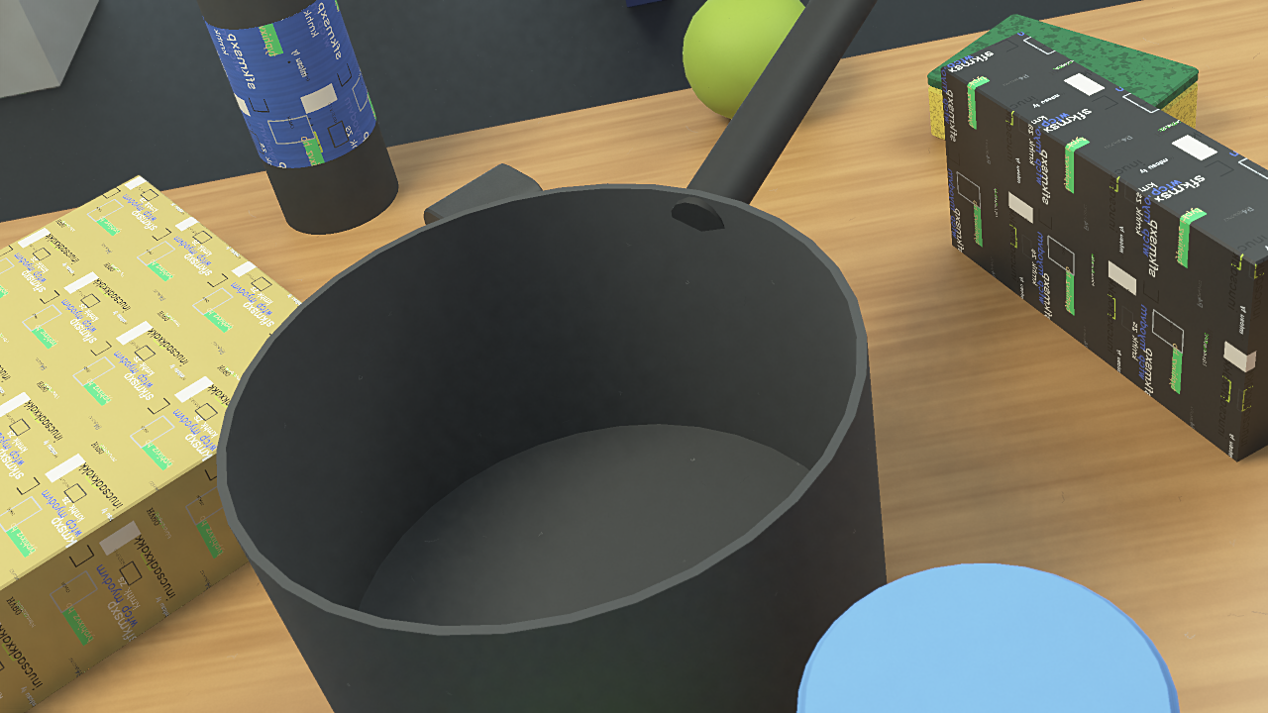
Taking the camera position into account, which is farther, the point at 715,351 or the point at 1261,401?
the point at 715,351

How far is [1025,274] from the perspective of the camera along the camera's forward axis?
0.615 meters

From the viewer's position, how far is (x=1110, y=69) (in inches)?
26.79

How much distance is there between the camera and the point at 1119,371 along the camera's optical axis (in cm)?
58.3

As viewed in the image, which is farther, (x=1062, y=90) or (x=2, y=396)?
(x=2, y=396)

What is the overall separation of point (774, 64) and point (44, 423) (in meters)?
0.311

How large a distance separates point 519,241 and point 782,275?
3.89 inches

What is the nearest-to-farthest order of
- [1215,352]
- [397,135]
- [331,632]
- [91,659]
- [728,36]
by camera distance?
1. [331,632]
2. [1215,352]
3. [91,659]
4. [728,36]
5. [397,135]

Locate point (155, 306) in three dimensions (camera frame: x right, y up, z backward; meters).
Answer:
(-0.200, 0.021, -0.642)

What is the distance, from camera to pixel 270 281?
0.640 meters

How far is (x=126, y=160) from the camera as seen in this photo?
2.634 meters

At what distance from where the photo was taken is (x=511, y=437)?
0.602 metres

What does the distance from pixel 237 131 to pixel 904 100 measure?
2070mm

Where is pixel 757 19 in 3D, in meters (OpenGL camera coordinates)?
(0.058, 0.159, -0.724)

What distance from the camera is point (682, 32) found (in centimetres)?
261.4

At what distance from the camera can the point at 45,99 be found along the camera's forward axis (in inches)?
113.09

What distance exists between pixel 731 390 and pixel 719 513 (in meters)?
0.047
